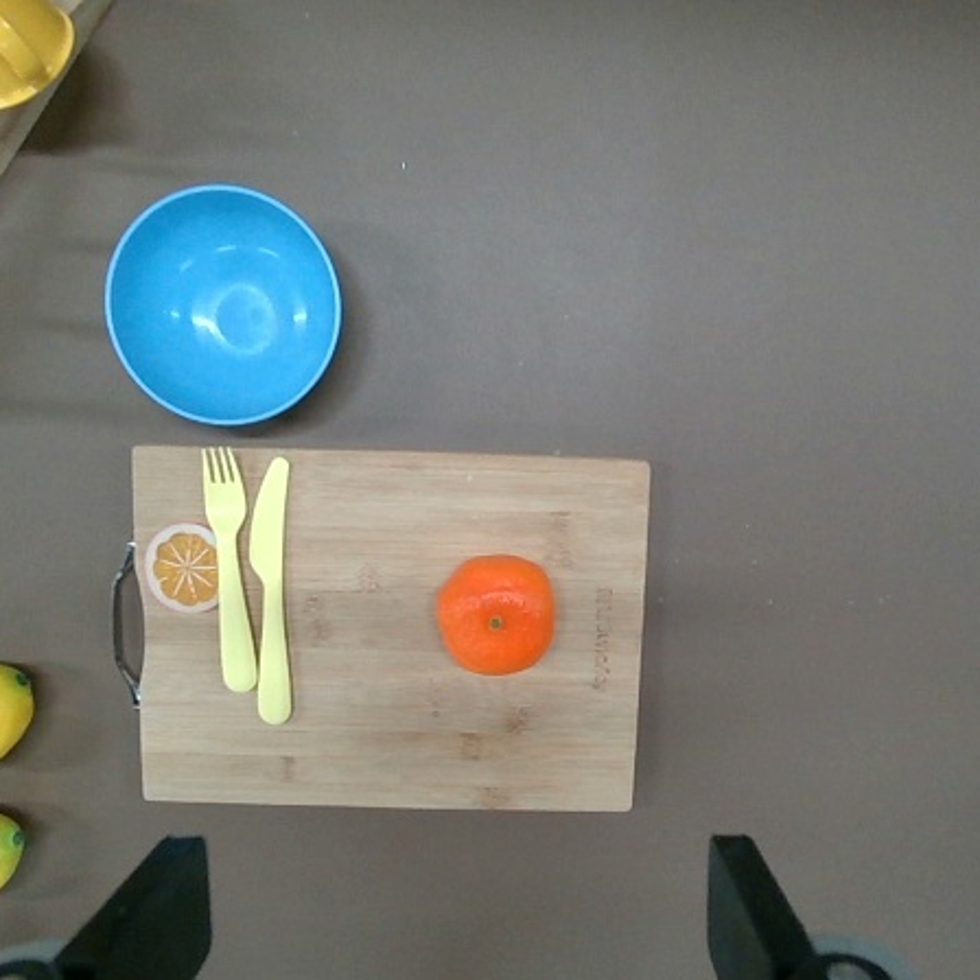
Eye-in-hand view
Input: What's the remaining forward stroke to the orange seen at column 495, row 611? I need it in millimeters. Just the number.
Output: 331
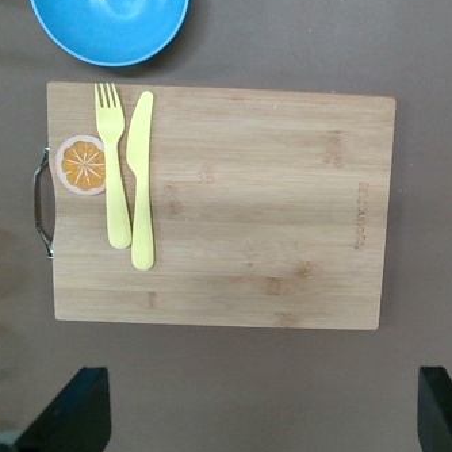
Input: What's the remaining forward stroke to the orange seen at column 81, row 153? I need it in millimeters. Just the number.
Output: 335
